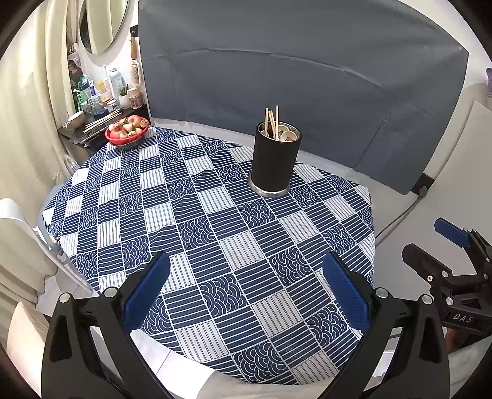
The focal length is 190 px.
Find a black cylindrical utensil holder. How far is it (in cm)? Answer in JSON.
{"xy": [275, 160], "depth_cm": 41.1}
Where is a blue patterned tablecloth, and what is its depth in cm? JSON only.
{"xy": [215, 233], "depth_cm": 41.0}
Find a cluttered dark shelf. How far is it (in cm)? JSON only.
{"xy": [92, 122], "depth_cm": 73.8}
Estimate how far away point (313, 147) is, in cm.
61.8
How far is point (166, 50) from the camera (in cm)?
50.6
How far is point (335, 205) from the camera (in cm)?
45.0
